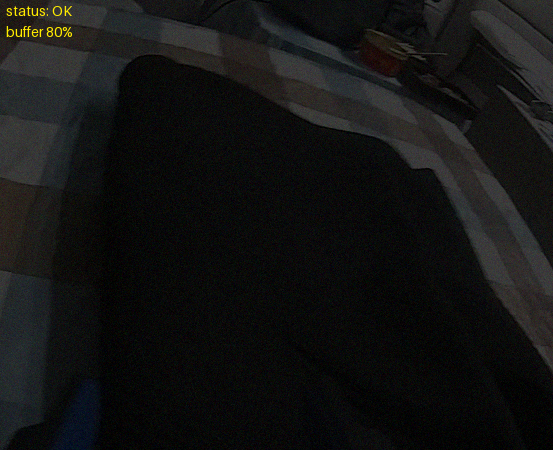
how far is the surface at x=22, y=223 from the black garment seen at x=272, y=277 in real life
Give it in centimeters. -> Around 13.4 cm
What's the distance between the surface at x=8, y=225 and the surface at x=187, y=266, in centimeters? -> Around 10.3 cm
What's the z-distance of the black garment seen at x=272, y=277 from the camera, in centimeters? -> Around 22.5 cm
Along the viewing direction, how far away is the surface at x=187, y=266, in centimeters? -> Around 20.4 cm
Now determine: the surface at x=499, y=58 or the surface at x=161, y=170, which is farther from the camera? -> The surface at x=499, y=58
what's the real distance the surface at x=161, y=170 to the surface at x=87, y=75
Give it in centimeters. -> Around 18.3 cm
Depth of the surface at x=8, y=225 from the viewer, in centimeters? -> Around 21.7 cm
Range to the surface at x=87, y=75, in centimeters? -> Around 36.1 cm
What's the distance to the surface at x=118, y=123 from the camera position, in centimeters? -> Around 27.0 cm
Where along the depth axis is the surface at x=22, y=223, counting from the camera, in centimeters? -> Around 22.2 cm
